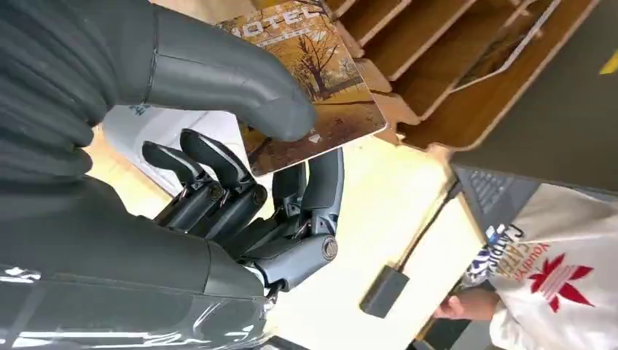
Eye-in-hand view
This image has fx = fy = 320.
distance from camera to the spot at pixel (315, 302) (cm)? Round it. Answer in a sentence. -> The range from the camera to the spot at pixel (315, 302) is 38 cm.
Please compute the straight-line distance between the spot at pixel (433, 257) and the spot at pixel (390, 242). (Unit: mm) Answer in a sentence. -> The straight-line distance between the spot at pixel (433, 257) and the spot at pixel (390, 242) is 115 mm.
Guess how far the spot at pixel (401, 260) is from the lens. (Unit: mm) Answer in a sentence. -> Seen from the camera, the spot at pixel (401, 260) lies at a depth of 440 mm.
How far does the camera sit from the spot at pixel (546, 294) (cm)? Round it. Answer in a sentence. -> The distance between the lens and the spot at pixel (546, 294) is 66 cm.
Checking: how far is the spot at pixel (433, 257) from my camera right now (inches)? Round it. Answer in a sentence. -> In camera coordinates, the spot at pixel (433, 257) has a depth of 19 in.
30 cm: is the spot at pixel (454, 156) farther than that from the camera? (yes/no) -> Yes.
